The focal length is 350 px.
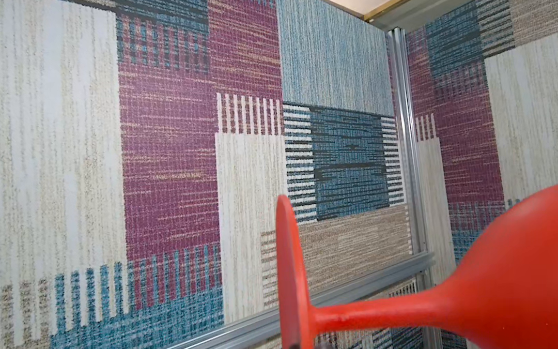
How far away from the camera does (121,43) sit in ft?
1.56

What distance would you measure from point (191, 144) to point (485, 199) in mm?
656

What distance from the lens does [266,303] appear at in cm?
59.9

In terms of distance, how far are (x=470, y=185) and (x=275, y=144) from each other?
49.7 cm

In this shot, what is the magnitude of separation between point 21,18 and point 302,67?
0.43m

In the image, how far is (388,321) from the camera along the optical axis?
4.19 inches

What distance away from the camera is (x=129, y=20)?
0.48m

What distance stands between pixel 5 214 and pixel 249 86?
0.36 meters

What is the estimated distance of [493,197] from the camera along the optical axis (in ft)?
2.45

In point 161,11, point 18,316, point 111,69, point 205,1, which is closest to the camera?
point 18,316

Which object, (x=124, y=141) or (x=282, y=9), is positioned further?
(x=282, y=9)

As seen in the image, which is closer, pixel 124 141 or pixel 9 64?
pixel 9 64

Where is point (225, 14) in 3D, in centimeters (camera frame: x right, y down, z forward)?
(-8.4, -24.7, 57.7)

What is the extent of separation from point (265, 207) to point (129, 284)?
0.23 meters

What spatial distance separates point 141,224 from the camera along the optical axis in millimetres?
481

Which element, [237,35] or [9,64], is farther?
[237,35]

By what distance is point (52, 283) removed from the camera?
1.381ft

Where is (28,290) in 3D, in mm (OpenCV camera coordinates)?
(-267, 117, 407)

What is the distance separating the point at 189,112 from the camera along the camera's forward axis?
52.9cm

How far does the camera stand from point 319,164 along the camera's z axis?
69.5 cm

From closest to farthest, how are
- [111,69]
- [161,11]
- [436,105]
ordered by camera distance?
[111,69], [161,11], [436,105]

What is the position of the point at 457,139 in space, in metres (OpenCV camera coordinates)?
(0.438, -0.081, 0.804)

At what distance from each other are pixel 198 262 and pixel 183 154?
14.9cm
